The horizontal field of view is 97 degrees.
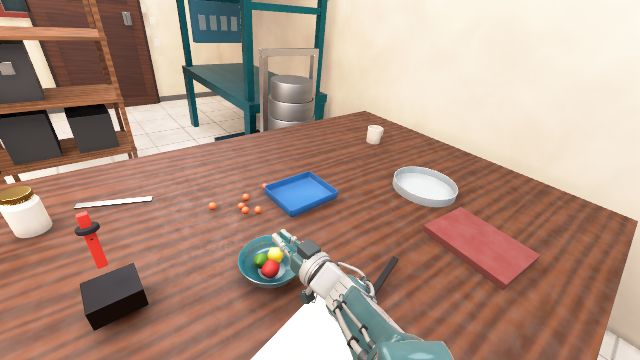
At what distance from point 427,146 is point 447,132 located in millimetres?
518

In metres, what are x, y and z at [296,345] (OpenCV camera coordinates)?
(-0.050, 0.353, 0.607)

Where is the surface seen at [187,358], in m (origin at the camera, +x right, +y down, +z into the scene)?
(-0.266, 0.358, 0.570)

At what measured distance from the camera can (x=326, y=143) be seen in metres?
1.518

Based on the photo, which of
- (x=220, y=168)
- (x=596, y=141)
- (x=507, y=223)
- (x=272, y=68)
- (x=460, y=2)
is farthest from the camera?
(x=272, y=68)

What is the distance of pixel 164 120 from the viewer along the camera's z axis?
11.854 feet

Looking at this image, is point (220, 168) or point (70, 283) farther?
point (220, 168)

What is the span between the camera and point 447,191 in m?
1.204

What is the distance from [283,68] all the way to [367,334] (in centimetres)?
334.8

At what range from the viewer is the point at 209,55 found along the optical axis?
14.215 feet

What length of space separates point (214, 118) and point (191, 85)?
0.617 m

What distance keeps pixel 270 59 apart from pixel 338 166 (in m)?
2.619

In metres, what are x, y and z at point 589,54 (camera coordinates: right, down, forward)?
(1.294, -0.603, 1.366)

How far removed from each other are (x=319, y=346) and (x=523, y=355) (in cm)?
45.9

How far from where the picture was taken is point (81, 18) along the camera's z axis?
3.213m

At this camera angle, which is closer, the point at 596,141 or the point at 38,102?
the point at 596,141

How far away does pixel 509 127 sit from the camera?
1.708 meters

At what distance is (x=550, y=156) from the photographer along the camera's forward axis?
159.5 centimetres

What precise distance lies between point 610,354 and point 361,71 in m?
2.381

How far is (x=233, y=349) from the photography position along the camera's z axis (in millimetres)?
593

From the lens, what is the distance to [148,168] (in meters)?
1.153

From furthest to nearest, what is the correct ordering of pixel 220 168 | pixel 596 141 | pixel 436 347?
pixel 596 141
pixel 220 168
pixel 436 347
